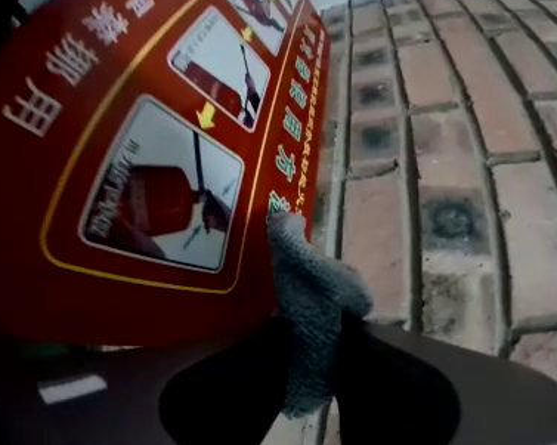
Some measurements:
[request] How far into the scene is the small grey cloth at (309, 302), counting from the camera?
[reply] Roughly 0.091 m.
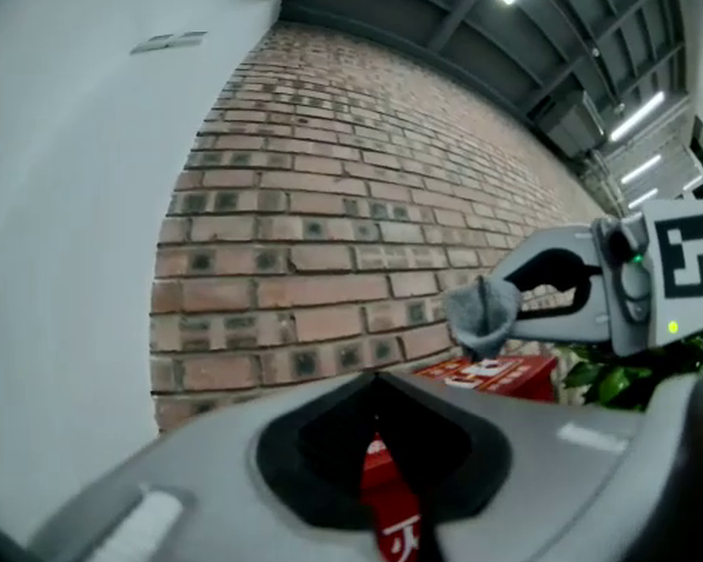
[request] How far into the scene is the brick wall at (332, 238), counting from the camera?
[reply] Roughly 0.394 m.
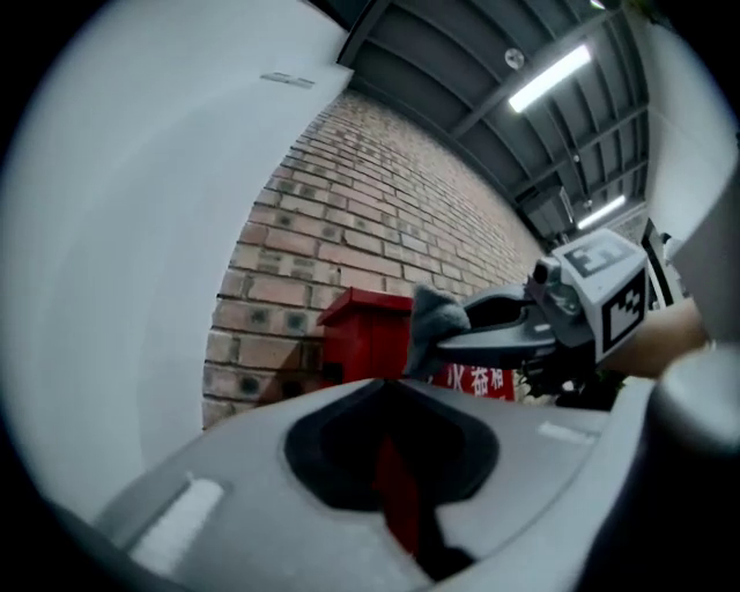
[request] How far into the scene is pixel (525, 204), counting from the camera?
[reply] Roughly 2.095 m.
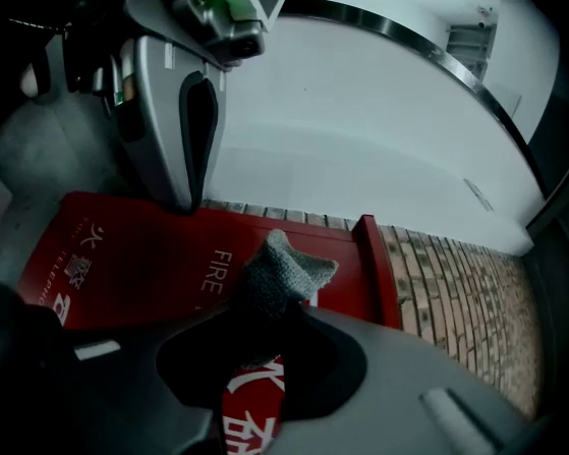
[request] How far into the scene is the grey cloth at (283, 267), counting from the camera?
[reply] Roughly 0.097 m.
